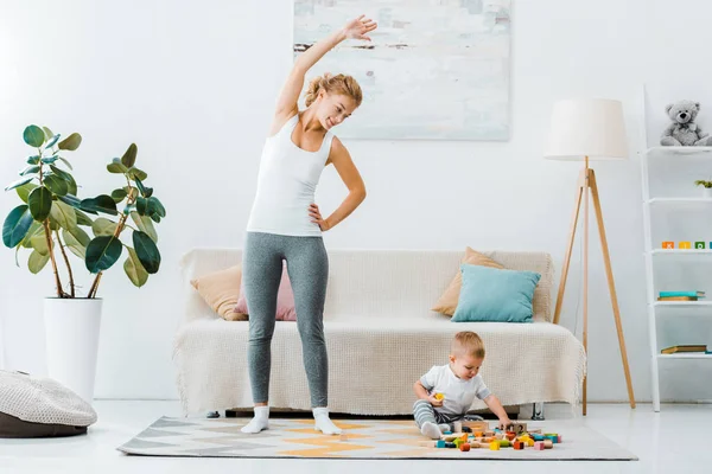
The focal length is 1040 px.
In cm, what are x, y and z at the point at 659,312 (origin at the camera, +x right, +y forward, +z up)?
(157, 540, -39)

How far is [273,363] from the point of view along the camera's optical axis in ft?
14.7

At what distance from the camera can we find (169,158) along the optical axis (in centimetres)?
536

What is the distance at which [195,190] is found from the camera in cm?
536

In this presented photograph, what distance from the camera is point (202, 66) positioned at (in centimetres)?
538

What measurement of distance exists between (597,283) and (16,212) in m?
2.89

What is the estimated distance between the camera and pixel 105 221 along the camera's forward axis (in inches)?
194

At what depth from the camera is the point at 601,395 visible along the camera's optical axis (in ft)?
17.6

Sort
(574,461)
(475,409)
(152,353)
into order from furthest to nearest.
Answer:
(152,353) > (475,409) > (574,461)

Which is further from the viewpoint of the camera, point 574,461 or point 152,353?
point 152,353

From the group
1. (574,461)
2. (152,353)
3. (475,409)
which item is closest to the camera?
(574,461)

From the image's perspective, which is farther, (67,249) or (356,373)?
(67,249)

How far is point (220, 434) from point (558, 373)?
153 cm

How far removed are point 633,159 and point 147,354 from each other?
270 cm

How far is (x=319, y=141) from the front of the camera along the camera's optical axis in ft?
13.0

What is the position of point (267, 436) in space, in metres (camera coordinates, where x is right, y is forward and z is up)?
(-0.33, 3.85, -0.74)

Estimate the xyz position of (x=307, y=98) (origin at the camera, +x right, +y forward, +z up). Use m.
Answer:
(-0.18, 3.98, 0.53)

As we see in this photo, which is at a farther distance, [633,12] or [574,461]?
[633,12]

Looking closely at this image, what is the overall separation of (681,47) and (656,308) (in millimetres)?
1366

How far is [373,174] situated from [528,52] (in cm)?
103

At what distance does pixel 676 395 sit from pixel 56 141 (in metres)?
3.34

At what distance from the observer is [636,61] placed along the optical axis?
5414 mm

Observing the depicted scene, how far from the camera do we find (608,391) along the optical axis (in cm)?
536
